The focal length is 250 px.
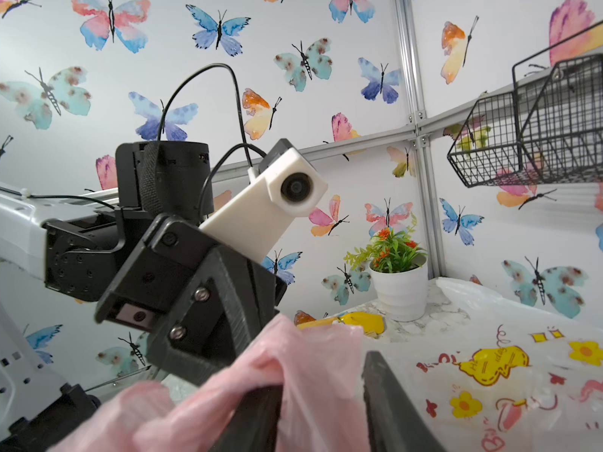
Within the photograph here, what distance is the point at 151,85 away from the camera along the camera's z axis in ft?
1.942

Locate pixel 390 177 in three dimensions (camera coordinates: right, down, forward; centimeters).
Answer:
(25.2, -12.8, 69.7)

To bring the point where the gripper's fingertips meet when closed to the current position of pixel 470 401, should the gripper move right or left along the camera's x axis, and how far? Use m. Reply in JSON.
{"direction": "right", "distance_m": 0.189}

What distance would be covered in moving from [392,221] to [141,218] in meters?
0.640

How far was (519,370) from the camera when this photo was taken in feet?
0.915

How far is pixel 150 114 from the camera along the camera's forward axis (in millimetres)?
597

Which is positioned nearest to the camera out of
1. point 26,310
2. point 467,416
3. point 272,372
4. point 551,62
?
point 272,372

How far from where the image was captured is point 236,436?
0.062 metres

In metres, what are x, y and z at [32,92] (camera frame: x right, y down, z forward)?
(-0.545, -0.253, 0.547)

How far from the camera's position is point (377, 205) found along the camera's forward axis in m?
0.702

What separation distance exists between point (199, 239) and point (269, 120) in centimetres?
57.2

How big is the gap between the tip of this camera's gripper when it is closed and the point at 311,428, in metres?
0.022

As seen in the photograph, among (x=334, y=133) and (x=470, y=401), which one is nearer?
(x=470, y=401)

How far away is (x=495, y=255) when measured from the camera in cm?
54.2

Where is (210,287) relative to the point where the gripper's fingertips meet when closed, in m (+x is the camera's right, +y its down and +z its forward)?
(-0.051, -0.022, 0.033)

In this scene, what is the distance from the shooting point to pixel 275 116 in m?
0.643

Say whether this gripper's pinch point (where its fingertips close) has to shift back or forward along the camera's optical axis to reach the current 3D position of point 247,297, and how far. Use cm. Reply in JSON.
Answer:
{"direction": "forward", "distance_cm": 1.9}

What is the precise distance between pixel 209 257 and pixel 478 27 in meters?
0.628

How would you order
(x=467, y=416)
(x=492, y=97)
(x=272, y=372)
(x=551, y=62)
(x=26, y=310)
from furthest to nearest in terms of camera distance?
(x=26, y=310) > (x=492, y=97) > (x=551, y=62) > (x=467, y=416) > (x=272, y=372)

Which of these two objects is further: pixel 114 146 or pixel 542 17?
pixel 114 146

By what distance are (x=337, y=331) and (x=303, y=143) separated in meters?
0.611

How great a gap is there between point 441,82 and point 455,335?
51.8cm

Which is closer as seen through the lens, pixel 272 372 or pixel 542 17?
pixel 272 372

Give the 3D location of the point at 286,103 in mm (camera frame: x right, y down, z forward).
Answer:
(-36, -290, 643)

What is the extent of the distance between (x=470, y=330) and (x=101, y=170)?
797 mm

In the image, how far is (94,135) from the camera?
57.7 cm

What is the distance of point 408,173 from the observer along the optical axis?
2.301ft
